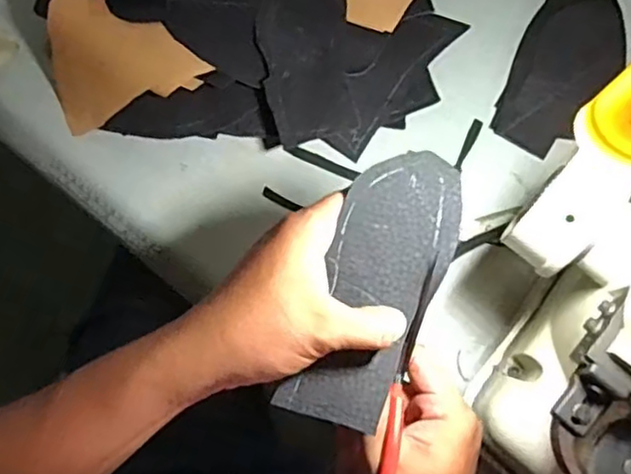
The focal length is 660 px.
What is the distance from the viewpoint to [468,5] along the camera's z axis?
649mm

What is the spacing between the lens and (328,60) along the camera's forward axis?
57.2 centimetres

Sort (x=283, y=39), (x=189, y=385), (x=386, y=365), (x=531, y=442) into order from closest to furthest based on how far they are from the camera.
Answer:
(x=189, y=385) < (x=386, y=365) < (x=531, y=442) < (x=283, y=39)

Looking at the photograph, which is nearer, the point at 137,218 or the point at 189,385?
the point at 189,385

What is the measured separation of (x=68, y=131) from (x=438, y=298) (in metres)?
0.38

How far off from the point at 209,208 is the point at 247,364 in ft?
0.89

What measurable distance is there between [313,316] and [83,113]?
0.36 meters

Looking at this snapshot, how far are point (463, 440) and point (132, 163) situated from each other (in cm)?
38.3

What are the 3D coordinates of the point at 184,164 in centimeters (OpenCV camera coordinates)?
(-12.2, -6.7, 60.3)

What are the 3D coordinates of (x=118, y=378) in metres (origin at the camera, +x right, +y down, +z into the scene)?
(-0.107, 0.077, 0.351)

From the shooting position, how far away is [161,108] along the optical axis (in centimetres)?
58.9

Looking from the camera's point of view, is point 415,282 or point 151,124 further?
point 151,124

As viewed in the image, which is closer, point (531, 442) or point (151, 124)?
point (531, 442)

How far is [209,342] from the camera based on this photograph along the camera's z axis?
0.35 metres

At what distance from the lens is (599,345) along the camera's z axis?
1.199 feet

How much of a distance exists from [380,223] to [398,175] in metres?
0.03

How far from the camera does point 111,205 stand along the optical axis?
1.979 ft

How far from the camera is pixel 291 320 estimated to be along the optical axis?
0.35 m

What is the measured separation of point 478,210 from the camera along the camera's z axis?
1.943ft

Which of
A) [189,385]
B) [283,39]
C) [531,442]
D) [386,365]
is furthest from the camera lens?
[283,39]

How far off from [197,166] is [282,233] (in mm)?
254

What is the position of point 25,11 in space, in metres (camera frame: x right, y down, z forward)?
(-0.283, -0.220, 0.631)

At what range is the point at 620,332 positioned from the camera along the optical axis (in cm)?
36.4
